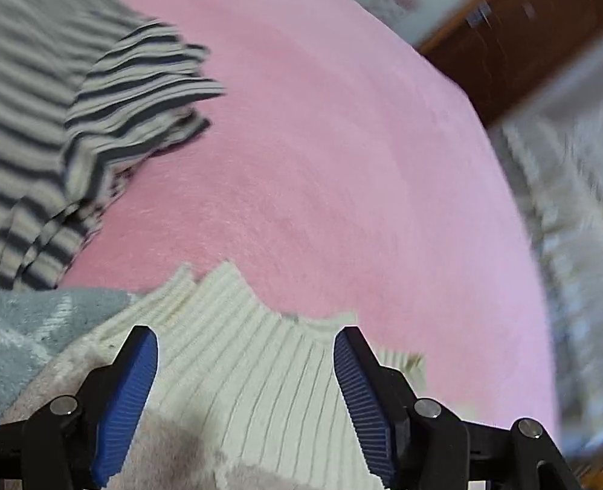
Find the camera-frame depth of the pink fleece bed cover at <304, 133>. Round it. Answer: The estimated depth of the pink fleece bed cover at <304, 133> from the camera is 40 centimetres.
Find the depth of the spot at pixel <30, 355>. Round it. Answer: The estimated depth of the spot at pixel <30, 355> from the camera is 14 centimetres.
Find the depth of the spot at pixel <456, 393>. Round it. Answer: The estimated depth of the spot at pixel <456, 393> from the camera is 36 centimetres.
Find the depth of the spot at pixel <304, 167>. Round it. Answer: The estimated depth of the spot at pixel <304, 167> from the camera is 37 centimetres.
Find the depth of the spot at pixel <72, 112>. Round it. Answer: The estimated depth of the spot at pixel <72, 112> from the camera is 19 centimetres.
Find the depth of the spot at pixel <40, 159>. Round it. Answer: The estimated depth of the spot at pixel <40, 159> from the camera is 17 centimetres.
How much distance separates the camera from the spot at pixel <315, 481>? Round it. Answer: The spot at pixel <315, 481> appears at a camera distance of 21 centimetres.
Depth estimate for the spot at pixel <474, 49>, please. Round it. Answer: The camera sees the spot at pixel <474, 49> at a depth of 217 centimetres.
